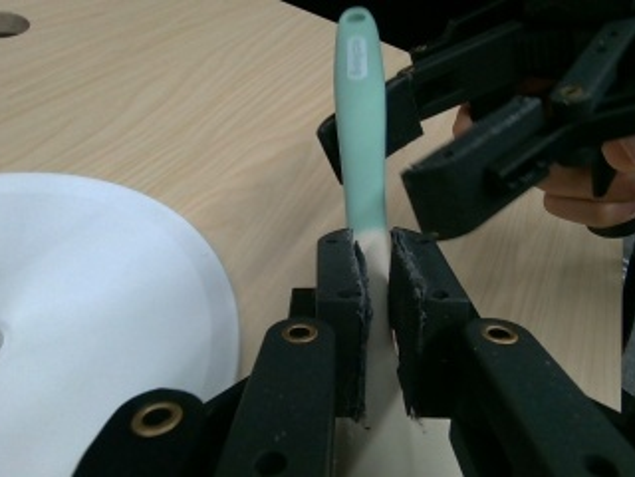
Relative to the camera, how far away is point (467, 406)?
0.239ft

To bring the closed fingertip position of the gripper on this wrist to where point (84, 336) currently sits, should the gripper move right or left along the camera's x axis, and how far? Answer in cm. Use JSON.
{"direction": "left", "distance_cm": 11.5}

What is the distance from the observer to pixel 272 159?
306 mm

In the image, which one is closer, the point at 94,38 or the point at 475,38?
the point at 475,38

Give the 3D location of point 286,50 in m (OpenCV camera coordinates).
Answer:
(-0.029, -0.181, 0.416)

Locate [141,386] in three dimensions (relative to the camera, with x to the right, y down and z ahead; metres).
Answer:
(-0.072, 0.061, 0.180)

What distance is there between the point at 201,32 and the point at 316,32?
0.387ft

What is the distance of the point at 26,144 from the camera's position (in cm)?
27.7

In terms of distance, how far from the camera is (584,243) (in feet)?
0.977

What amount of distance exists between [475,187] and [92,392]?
164mm

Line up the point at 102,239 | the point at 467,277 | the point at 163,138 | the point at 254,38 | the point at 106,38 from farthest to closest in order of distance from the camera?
the point at 254,38 → the point at 106,38 → the point at 163,138 → the point at 467,277 → the point at 102,239

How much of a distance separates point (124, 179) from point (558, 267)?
28.5 centimetres

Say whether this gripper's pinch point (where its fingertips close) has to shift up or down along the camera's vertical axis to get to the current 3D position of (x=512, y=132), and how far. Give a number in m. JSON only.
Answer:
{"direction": "up", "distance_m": 0.035}

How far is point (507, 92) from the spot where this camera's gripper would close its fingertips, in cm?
10.6

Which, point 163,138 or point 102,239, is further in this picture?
point 163,138

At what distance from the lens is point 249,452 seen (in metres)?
0.050

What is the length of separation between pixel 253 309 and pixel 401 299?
148 millimetres

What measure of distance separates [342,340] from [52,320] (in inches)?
6.57

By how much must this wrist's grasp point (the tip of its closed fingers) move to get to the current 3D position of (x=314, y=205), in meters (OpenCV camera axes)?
(-0.016, -0.029, 0.169)

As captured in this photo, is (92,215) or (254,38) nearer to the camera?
(92,215)

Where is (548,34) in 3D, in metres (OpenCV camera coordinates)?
(0.084, -0.074, 0.153)

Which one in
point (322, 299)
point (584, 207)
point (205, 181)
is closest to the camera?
point (322, 299)

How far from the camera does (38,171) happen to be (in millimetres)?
263

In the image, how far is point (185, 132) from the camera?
311 millimetres

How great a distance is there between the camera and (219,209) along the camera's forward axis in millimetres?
266

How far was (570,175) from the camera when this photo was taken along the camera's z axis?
18.5cm

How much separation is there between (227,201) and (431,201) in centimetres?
18.4
